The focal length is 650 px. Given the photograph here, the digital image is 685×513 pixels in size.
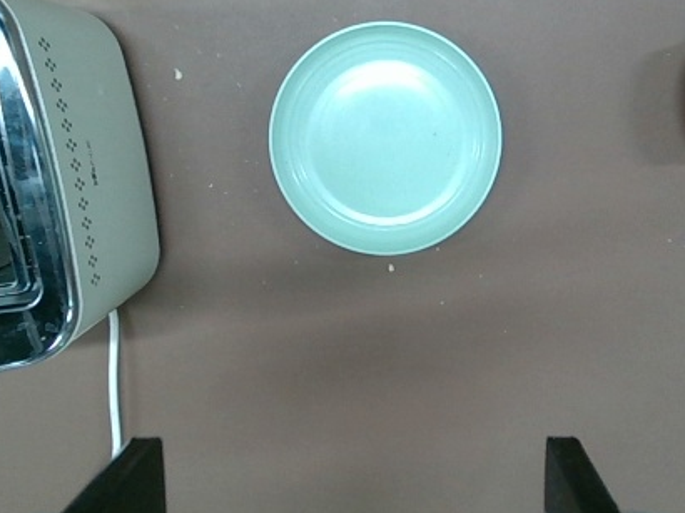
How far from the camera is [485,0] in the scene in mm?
535

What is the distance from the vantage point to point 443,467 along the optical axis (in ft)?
2.108

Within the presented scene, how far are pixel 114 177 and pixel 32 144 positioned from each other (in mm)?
98

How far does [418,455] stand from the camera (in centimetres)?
64.1

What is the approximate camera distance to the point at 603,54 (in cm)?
54.0

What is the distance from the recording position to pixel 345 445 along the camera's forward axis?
0.643m

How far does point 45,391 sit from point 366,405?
30.3cm

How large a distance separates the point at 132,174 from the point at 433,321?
294 mm

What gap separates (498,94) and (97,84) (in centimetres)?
32.7

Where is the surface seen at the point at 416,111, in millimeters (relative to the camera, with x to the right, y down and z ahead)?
(65, -127, 554)

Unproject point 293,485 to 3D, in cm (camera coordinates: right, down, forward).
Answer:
(-4.6, 22.2, 65.6)

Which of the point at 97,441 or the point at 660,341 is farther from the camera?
the point at 97,441

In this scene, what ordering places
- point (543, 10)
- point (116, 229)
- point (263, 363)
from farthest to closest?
point (263, 363)
point (543, 10)
point (116, 229)

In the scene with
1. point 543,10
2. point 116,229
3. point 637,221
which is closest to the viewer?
point 116,229

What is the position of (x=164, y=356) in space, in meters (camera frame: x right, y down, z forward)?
(-0.165, 0.093, 0.630)

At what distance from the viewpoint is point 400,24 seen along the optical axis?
0.523 metres

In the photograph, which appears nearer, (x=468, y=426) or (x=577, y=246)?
(x=577, y=246)

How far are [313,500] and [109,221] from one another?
0.348 meters

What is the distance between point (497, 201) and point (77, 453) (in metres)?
0.467

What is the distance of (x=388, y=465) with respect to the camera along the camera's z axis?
0.646 metres

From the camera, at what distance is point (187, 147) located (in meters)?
0.581

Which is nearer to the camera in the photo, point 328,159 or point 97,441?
point 328,159

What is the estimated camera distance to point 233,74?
563 millimetres
